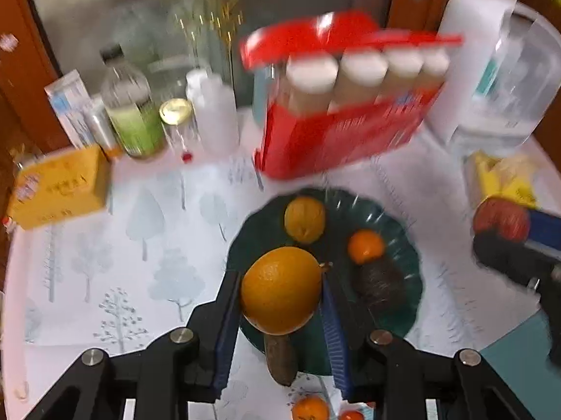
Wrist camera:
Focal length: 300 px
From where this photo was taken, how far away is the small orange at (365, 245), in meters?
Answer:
0.340 m
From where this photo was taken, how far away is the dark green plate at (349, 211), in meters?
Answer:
0.395 m
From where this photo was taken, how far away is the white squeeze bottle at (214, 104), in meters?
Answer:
0.388 m
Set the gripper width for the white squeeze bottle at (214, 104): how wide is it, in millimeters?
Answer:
60 mm
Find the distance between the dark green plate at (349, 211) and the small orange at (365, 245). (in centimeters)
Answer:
6.7 cm
